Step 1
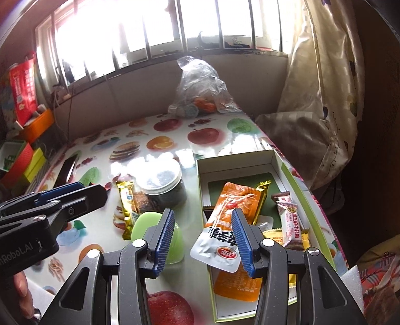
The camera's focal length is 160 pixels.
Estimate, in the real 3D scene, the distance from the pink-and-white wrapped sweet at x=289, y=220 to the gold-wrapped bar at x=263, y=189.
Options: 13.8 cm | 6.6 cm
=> 6.6 cm
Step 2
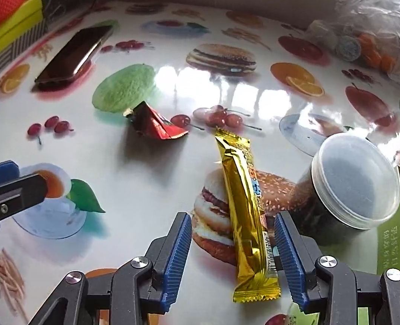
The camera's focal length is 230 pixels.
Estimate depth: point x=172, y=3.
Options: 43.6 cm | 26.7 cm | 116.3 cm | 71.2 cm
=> 43.6 cm
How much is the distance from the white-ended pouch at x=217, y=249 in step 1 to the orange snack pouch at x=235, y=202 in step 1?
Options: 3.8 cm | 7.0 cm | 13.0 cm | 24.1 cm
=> 7.0 cm
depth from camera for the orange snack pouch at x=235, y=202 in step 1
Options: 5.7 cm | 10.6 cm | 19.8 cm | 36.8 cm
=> 19.8 cm
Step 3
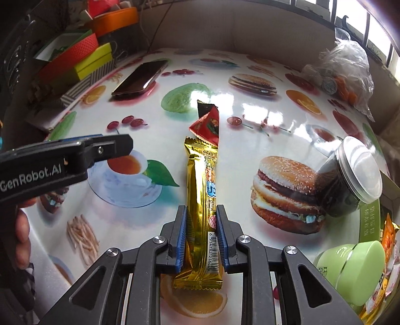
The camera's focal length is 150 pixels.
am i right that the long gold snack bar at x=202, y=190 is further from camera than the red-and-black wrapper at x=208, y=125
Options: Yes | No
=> No
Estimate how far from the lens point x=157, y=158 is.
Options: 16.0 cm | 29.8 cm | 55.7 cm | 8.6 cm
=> 16.0 cm
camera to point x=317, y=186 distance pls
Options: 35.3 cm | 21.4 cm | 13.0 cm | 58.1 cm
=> 13.0 cm
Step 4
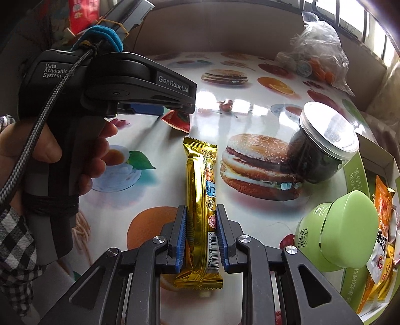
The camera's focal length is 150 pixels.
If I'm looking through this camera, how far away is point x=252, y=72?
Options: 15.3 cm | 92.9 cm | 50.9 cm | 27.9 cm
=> 27.9 cm
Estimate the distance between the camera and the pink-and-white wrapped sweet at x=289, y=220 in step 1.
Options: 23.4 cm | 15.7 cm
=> 15.7 cm
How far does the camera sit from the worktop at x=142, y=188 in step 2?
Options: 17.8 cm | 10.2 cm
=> 17.8 cm
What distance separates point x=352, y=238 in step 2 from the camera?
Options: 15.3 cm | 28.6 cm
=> 15.3 cm
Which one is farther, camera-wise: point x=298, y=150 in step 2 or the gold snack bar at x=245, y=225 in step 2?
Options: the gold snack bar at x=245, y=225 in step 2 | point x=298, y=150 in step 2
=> point x=298, y=150 in step 2
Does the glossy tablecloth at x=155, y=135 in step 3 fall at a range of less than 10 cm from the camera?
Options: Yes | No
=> No
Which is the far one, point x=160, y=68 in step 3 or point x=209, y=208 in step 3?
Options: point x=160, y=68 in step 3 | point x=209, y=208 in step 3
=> point x=160, y=68 in step 3
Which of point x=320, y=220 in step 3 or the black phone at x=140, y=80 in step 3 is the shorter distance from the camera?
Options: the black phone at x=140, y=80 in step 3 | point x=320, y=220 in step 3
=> point x=320, y=220 in step 3
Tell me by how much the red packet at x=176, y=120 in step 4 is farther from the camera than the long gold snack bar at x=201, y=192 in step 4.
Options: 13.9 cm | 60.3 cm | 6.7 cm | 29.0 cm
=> 6.7 cm
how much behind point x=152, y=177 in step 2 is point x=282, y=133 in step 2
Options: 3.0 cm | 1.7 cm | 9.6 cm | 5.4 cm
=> 3.0 cm
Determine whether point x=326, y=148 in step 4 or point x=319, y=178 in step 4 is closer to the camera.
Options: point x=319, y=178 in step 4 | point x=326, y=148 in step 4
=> point x=326, y=148 in step 4
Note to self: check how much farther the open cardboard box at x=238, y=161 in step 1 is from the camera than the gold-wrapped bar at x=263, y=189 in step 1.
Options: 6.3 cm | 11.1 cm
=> 6.3 cm
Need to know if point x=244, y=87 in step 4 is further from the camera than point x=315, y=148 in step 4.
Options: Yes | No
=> Yes
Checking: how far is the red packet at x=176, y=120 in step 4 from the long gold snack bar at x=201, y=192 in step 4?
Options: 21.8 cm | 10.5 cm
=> 10.5 cm
